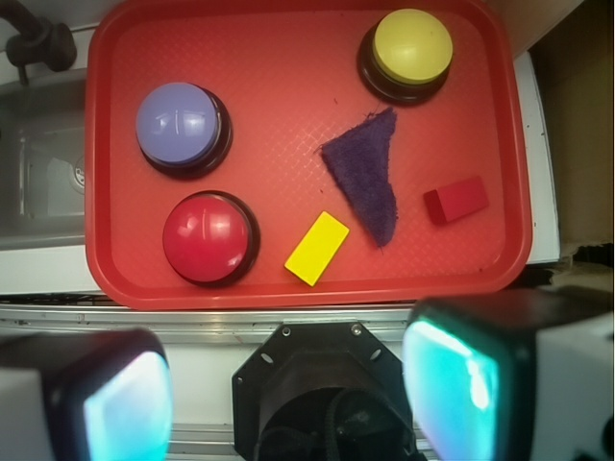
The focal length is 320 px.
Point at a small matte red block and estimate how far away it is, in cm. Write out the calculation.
Pixel: (456, 200)
Edges: (428, 210), (484, 192)
Size in the image = sqrt((484 - 428)**2 + (210 - 192)**2) = 59 px
True size ~ 5.7 cm
Depth = focal length * true size / size in the image = 320 * 5.7 / 59 = 30.9 cm
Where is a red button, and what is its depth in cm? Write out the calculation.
Pixel: (207, 236)
Edges: (175, 270), (237, 207)
Size in the image = sqrt((237 - 175)**2 + (270 - 207)**2) = 88 px
True size ~ 7.4 cm
Depth = focal length * true size / size in the image = 320 * 7.4 / 88 = 26.9 cm
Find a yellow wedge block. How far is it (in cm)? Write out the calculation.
Pixel: (317, 248)
Edges: (298, 276), (338, 221)
Size in the image = sqrt((338 - 298)**2 + (276 - 221)**2) = 68 px
True size ~ 6.0 cm
Depth = focal length * true size / size in the image = 320 * 6.0 / 68 = 28.2 cm
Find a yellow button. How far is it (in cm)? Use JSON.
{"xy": [411, 48], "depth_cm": 27.3}
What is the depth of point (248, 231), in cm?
27.0
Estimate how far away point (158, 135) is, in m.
0.269
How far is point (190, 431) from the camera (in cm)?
28.7
